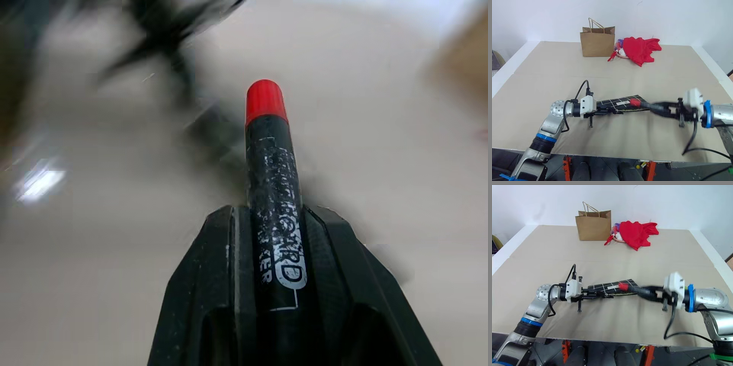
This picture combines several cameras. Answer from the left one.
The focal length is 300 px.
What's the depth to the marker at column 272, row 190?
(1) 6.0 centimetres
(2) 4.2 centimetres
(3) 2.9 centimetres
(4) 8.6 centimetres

4

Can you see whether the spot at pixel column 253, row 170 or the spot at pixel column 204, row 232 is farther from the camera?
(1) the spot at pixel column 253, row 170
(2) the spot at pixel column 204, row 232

1

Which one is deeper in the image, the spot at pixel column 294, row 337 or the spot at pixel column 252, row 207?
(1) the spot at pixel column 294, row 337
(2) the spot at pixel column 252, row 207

2

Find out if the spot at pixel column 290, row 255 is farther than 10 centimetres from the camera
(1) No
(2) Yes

1

